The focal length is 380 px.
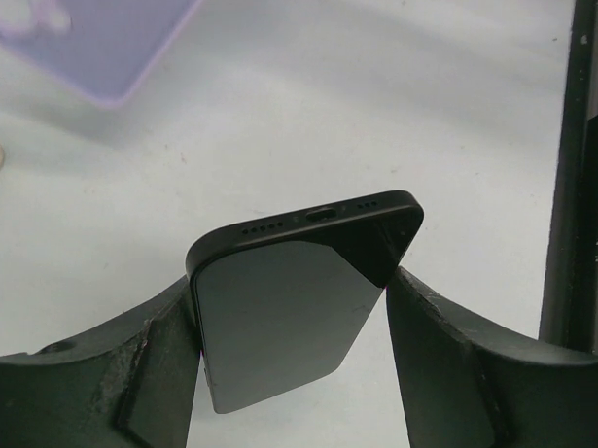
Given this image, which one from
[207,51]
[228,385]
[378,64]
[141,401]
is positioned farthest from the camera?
[378,64]

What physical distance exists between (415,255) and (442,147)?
9.4 centimetres

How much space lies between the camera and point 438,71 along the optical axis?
323mm

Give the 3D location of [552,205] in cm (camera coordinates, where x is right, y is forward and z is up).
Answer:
(20.6, 30.4, 1.5)

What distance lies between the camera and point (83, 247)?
24.0 cm

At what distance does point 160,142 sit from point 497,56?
29.9 centimetres

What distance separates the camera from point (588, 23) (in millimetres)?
370

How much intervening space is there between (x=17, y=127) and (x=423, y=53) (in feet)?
1.031

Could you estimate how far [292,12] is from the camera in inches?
12.47

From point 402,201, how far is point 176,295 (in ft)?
0.235

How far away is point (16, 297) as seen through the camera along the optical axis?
227 millimetres

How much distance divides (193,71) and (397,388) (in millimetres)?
268

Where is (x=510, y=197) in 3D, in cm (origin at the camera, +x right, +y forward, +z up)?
(16.8, 29.9, 2.1)

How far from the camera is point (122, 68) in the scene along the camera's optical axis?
0.635 ft

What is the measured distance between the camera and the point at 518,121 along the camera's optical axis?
1.055 ft

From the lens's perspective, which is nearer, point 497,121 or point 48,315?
point 48,315

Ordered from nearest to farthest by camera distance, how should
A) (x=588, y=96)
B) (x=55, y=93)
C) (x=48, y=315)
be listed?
(x=48, y=315) → (x=55, y=93) → (x=588, y=96)

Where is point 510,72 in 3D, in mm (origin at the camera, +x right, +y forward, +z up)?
(188, 335, 135)

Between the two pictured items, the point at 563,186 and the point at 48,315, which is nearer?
the point at 48,315

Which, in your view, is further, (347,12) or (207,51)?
(347,12)

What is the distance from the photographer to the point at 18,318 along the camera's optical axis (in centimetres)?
22.4

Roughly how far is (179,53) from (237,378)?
0.796 ft

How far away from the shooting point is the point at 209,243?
0.094 meters
